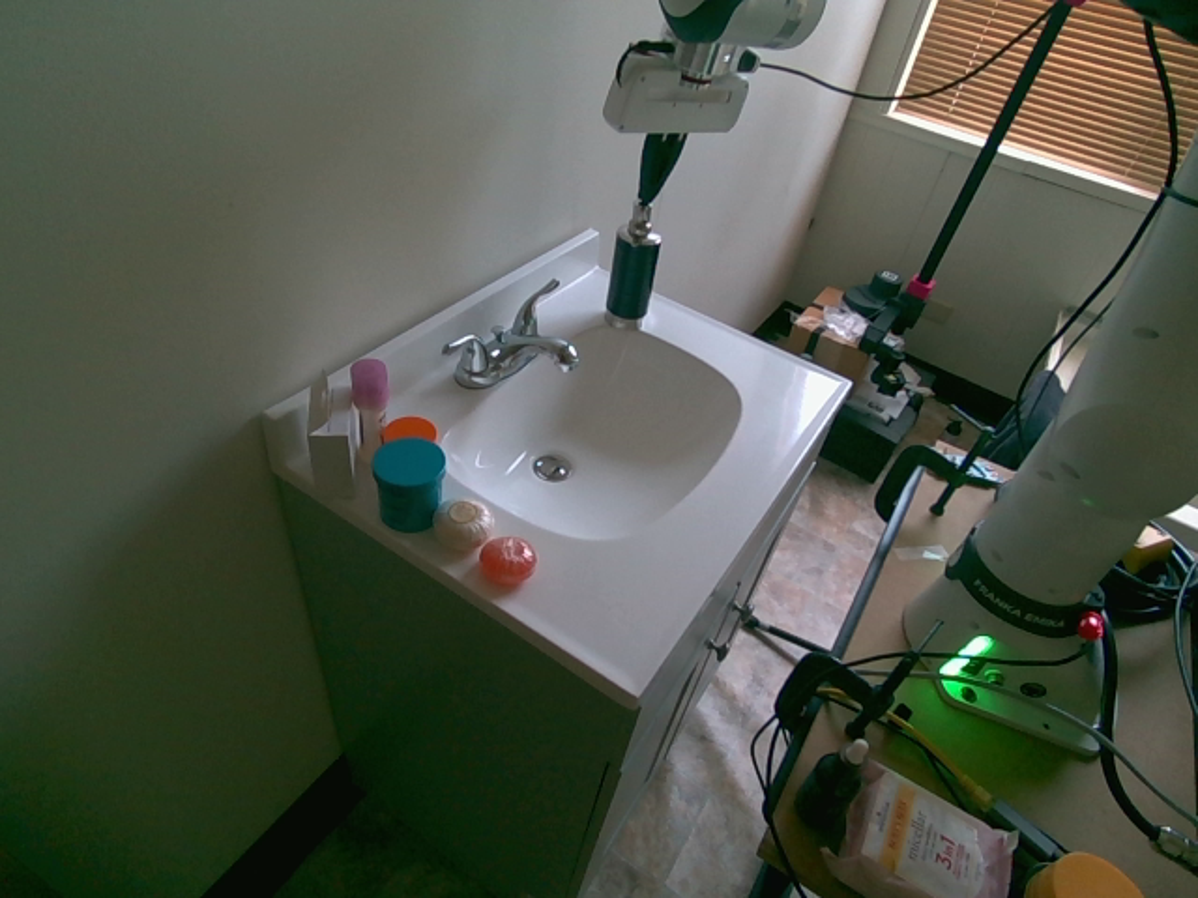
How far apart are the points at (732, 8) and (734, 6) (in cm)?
0.2
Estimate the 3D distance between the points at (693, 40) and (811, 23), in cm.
13.3
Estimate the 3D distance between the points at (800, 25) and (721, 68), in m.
0.122
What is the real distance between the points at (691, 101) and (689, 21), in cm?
19.4
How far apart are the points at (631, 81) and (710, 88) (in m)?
0.127
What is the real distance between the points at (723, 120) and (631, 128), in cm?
15.0
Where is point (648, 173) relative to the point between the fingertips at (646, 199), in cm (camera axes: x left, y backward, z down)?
0.0, 3.5, -2.2
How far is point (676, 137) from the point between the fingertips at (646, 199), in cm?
8.9
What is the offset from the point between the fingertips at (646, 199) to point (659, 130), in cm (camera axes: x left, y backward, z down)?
-1.0, 9.2, -5.2
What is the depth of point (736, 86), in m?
0.914
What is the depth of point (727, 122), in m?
0.949
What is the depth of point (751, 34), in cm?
73.1
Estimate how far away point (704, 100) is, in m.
0.901
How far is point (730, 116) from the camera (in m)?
0.946
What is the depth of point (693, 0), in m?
0.685
